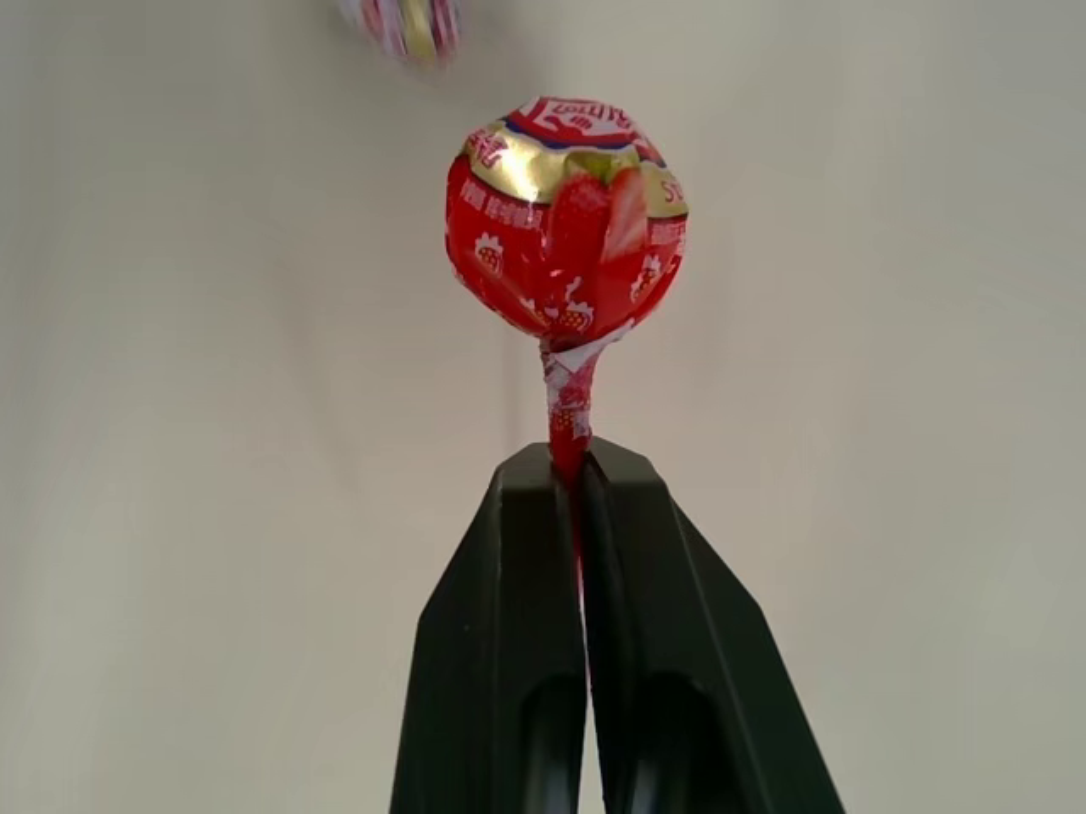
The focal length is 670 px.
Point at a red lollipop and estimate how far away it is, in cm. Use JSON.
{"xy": [565, 212], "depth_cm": 7.4}
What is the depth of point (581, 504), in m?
0.083
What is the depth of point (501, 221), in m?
0.077
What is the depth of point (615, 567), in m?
0.069
